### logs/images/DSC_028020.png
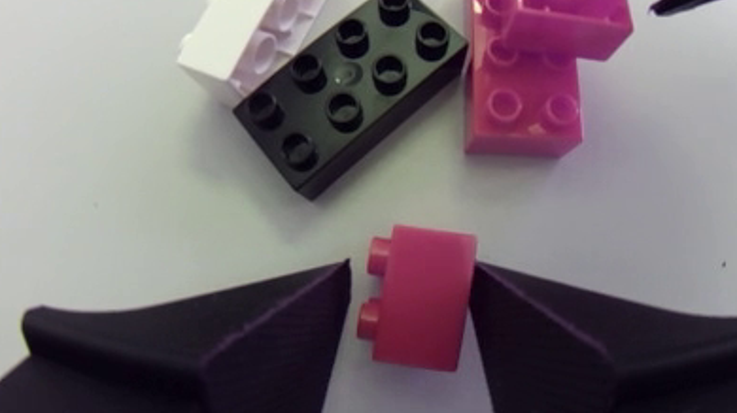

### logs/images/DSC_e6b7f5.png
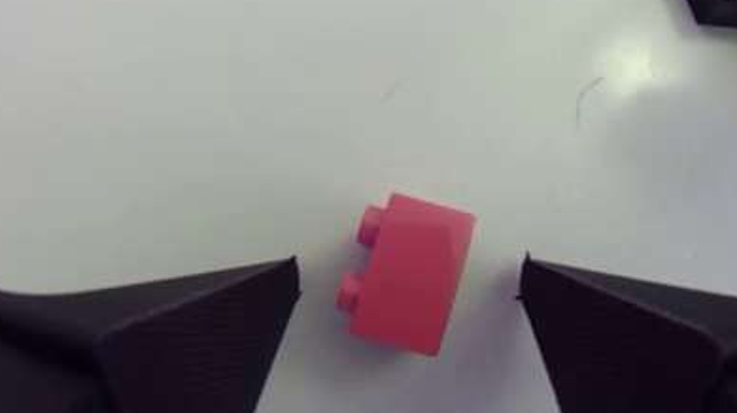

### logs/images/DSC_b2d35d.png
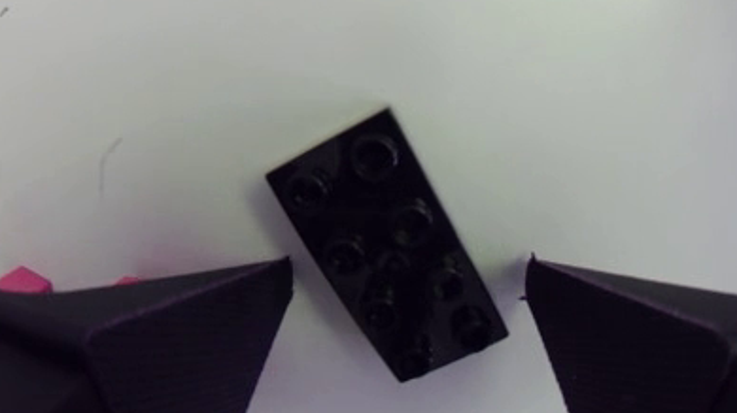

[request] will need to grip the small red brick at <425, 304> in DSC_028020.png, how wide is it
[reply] 1.9 centimetres
